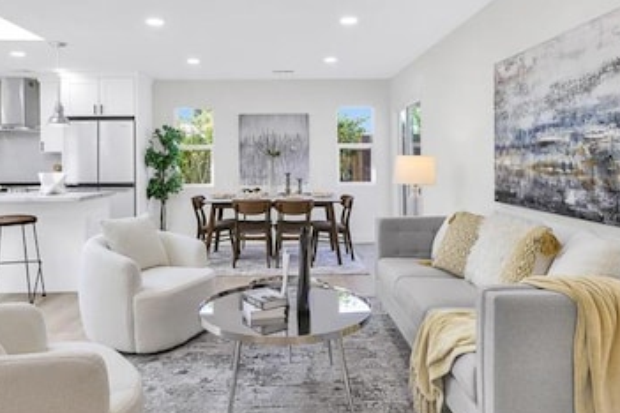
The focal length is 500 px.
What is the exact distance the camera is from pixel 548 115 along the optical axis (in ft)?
9.83

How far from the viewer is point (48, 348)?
90.1 inches

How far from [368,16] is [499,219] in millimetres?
2057

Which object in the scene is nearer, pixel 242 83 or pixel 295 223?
pixel 295 223

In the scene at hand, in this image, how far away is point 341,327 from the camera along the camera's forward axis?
2.49 metres

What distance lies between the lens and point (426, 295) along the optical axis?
300 cm

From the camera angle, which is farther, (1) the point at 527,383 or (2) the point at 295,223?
(2) the point at 295,223

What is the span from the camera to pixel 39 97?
7030mm

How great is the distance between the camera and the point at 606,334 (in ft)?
6.02

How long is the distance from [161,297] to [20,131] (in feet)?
17.5

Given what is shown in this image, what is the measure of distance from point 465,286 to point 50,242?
13.2ft

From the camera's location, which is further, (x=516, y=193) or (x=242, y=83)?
(x=242, y=83)

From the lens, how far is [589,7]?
2622 millimetres

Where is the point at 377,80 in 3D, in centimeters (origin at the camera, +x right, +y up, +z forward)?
(105, 199, 769)

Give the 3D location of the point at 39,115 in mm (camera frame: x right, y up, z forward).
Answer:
(-3899, 1326, 7060)

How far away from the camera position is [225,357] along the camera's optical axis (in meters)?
3.36

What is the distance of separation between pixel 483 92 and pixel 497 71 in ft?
1.21

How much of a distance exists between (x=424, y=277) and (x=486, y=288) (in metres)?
1.48

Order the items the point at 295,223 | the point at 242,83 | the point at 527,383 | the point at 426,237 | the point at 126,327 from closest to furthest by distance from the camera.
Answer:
the point at 527,383 < the point at 126,327 < the point at 426,237 < the point at 295,223 < the point at 242,83

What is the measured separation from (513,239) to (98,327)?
2728 mm

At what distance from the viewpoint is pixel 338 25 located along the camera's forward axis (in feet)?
14.6

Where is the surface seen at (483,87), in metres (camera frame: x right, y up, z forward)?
(1.42, 0.99, 4.07)

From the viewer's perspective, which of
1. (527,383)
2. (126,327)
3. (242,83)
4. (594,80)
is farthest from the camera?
(242,83)
